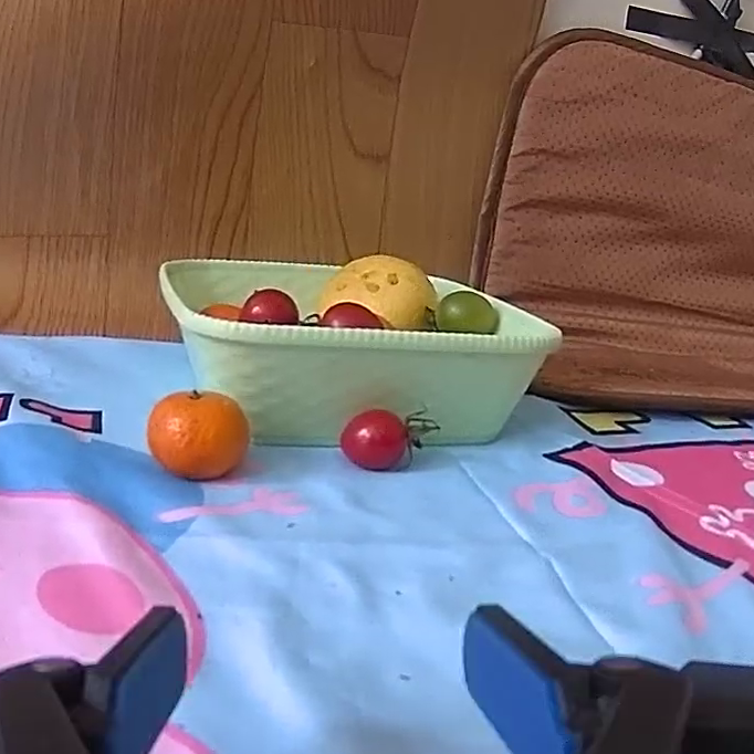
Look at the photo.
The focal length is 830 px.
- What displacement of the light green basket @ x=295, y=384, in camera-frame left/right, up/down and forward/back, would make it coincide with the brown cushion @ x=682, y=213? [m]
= right 0.269, then up 0.142, then forward 0.228
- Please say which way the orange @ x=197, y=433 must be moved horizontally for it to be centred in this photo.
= right
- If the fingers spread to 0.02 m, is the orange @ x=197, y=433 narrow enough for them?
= no
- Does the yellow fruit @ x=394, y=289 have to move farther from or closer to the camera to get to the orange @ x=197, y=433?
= closer
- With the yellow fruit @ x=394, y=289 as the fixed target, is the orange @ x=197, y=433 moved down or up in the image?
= up
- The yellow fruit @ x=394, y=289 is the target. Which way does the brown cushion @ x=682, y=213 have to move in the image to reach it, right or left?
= left
